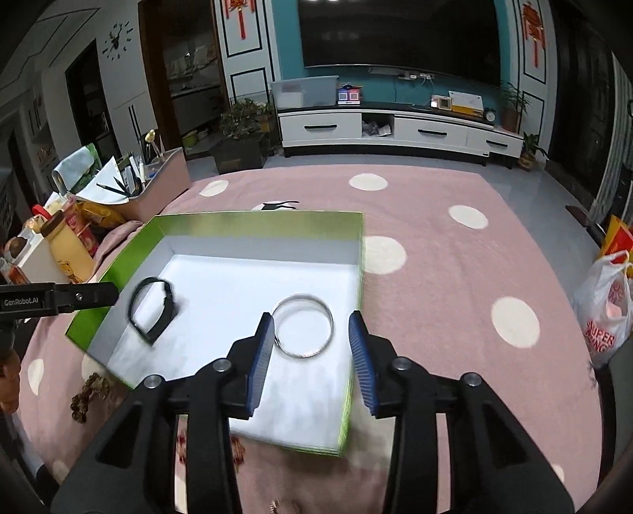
- How far does the camera sit from pixel (478, 159) (feet)? Just the number.
= 5
- How distant is pixel (255, 460) from pixel (307, 106) (feet)? Just the number.
= 6
- farther from camera: pixel (240, 68) than pixel (255, 460)?
= Yes.
- Compute the depth of pixel (375, 99) in camera coordinates. Measure in feet. Just the number.
= 5
- Distance of pixel (483, 127) from the lens (feet)? Just the number.
= 4
- I'd like the distance from the camera to pixel (307, 106). Measure in feet. Just the number.
= 5
- is the camera less than 0.3 feet away from pixel (276, 378)
= No.
